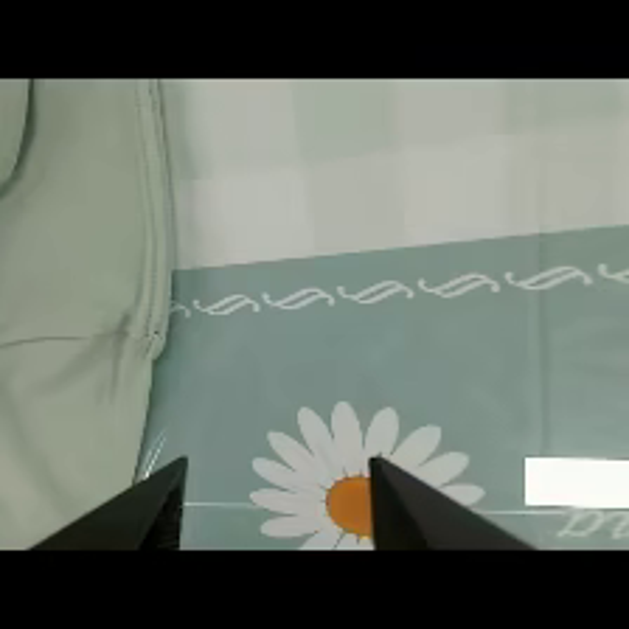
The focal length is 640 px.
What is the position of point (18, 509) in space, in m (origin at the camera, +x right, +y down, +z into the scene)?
(-0.162, 0.102, 0.410)

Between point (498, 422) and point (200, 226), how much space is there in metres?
0.178

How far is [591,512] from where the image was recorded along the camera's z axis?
12.90 inches

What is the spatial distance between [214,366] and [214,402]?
22 mm

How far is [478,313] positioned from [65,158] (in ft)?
0.701

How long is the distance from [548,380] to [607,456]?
1.97 inches

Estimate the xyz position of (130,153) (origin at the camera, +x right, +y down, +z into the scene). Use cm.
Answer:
(-6.8, -9.4, 30.8)

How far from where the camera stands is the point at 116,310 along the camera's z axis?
0.347 meters

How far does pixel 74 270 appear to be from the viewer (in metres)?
0.342

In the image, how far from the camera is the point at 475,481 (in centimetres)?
33.8

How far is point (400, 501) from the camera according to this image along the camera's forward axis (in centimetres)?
16.4

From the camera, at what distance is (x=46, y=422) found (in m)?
0.386

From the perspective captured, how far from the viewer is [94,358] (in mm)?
362

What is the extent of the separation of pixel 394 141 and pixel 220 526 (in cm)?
23.8

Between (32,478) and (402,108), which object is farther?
(32,478)

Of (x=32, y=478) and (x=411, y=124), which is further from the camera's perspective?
(x=32, y=478)

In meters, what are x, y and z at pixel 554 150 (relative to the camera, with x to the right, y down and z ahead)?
(0.117, -0.083, 0.269)

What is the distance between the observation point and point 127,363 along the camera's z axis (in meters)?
0.358

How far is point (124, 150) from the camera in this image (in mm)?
308

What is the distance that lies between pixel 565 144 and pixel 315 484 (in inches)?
8.27
